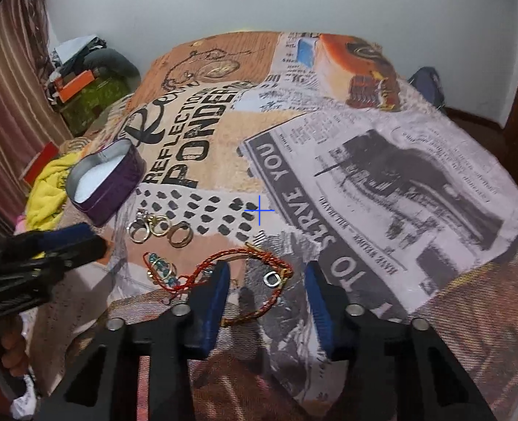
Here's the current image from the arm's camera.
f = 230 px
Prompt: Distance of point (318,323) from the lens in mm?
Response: 80 mm

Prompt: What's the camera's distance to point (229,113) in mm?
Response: 247 mm

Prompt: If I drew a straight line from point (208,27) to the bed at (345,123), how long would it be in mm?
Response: 1441 mm

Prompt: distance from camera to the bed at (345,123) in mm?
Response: 216 mm

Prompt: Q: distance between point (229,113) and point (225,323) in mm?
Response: 220 mm

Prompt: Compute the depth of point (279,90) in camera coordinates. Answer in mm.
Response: 311 mm

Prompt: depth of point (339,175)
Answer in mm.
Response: 192 mm

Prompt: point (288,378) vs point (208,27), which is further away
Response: point (208,27)

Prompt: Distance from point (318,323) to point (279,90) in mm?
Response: 326 mm

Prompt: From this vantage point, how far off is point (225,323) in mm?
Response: 131 mm

